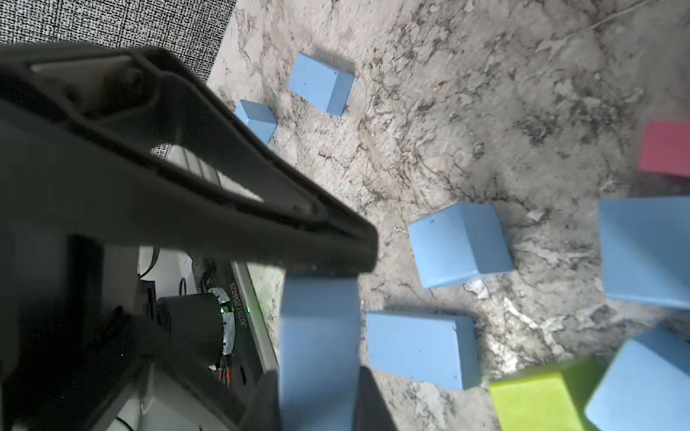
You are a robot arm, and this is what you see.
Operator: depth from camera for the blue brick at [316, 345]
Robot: about 7.3 cm
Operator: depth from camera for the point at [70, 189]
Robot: about 6.1 cm
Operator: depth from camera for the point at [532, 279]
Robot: about 19.0 cm
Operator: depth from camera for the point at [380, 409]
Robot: about 8.3 cm
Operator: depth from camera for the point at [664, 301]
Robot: about 13.1 cm
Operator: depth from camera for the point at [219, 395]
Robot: about 13.5 cm
